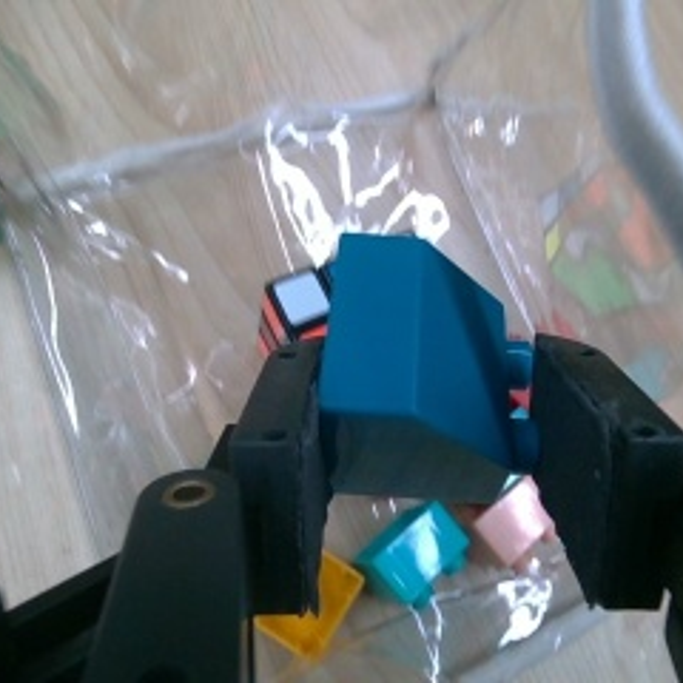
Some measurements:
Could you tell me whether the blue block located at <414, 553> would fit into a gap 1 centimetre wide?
No.
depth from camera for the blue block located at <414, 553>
Its depth is about 20.6 centimetres.
